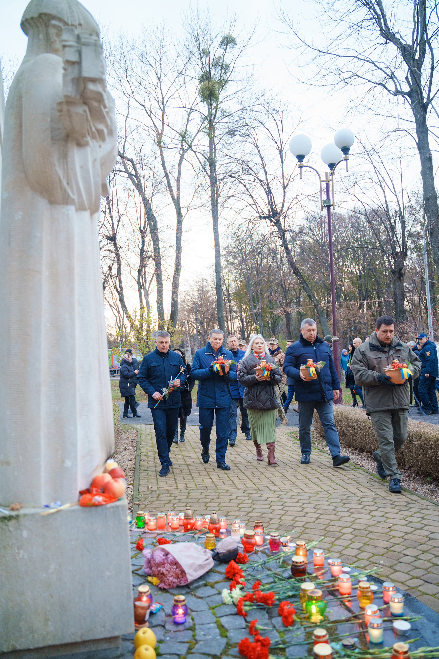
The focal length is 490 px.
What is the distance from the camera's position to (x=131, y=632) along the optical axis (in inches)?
96.5

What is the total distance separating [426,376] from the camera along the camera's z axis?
1239 centimetres

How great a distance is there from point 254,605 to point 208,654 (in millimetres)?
542

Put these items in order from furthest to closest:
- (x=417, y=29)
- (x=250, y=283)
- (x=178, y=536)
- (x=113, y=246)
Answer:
1. (x=250, y=283)
2. (x=113, y=246)
3. (x=417, y=29)
4. (x=178, y=536)

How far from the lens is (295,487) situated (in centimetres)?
616

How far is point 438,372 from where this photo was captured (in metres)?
12.2

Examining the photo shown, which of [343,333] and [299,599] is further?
[343,333]

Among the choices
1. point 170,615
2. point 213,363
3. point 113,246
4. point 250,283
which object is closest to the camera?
point 170,615

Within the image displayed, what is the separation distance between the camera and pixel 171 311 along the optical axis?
24281mm

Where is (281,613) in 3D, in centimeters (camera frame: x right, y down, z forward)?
(35, 158, 273)

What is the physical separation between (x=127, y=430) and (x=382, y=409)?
7854 millimetres

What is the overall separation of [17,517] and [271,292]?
35.3 m

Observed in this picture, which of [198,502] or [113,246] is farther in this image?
[113,246]

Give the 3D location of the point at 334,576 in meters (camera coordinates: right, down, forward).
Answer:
(0.77, 1.64, 3.28)

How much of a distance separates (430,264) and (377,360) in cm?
2601

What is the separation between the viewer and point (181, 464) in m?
7.91

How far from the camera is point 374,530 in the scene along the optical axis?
4480 millimetres

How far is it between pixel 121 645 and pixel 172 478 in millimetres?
4441

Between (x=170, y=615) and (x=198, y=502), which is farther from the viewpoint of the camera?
(x=198, y=502)

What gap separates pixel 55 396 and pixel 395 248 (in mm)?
22616

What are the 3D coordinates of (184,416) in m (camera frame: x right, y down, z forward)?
(-0.75, 1.82, 10.35)

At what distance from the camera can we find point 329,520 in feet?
15.8

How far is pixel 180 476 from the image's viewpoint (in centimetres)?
700
